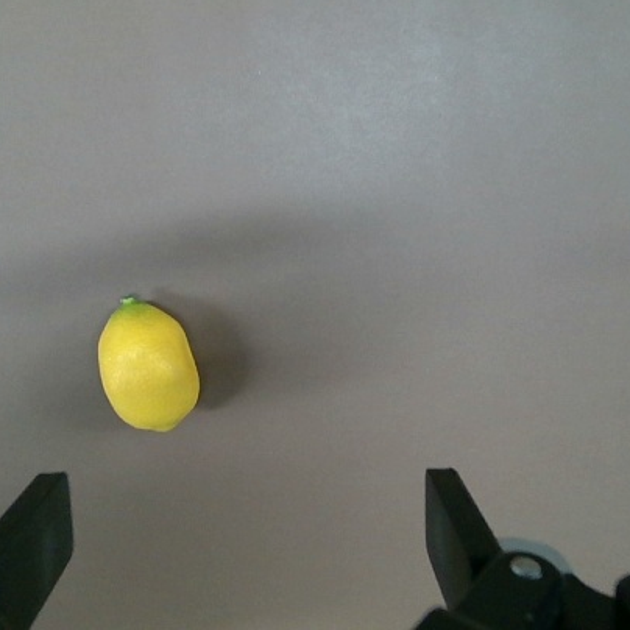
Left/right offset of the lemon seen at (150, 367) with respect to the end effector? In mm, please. Left by 75 mm.
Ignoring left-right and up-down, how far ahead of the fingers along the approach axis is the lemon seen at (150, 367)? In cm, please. Around 21.7 cm.
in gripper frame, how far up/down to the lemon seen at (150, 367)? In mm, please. Down by 35 mm.
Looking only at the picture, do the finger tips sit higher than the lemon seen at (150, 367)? No.
